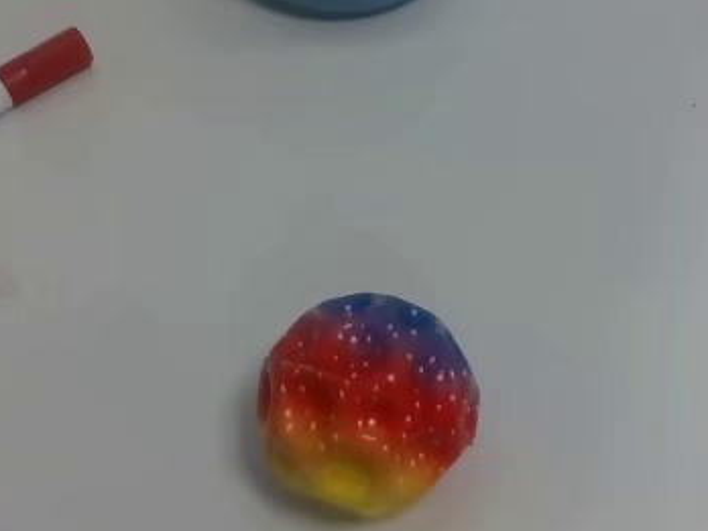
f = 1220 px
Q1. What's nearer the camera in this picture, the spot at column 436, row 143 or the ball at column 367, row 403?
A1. Going with the ball at column 367, row 403.

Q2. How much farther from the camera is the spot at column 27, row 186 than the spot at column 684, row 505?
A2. About 9.8 cm further away.

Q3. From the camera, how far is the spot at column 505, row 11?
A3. It's 52.9 cm away.

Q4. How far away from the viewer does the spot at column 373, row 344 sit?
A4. 36.6 cm or so.

